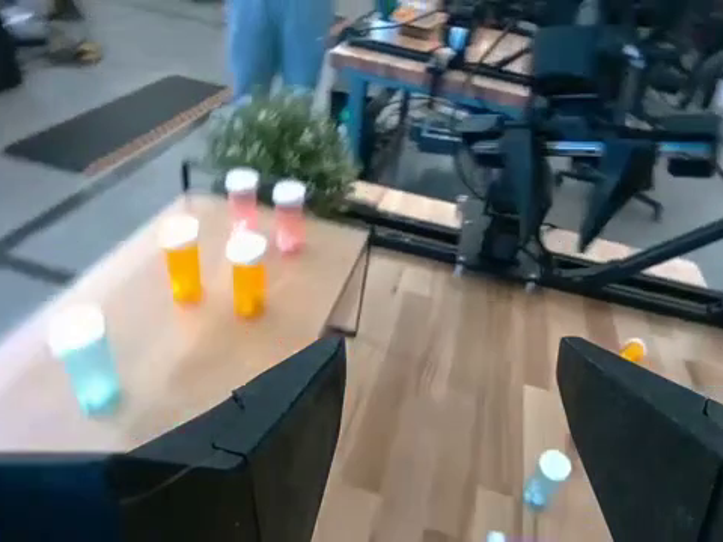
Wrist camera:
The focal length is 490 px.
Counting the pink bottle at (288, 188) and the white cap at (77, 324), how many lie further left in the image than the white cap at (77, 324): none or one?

None.

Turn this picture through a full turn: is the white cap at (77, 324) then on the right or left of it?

Left.

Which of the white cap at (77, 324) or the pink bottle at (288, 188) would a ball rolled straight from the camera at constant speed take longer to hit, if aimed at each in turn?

The pink bottle.

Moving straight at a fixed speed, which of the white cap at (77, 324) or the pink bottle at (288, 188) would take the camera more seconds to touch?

The pink bottle.

